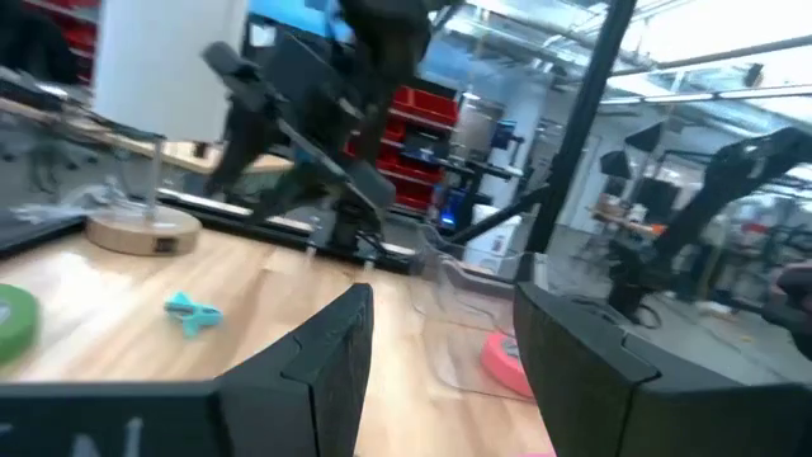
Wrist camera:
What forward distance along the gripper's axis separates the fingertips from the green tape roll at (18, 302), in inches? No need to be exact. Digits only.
9
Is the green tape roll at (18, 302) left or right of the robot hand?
left
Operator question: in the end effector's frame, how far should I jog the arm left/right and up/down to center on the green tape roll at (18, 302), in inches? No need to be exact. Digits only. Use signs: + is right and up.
-14, -5
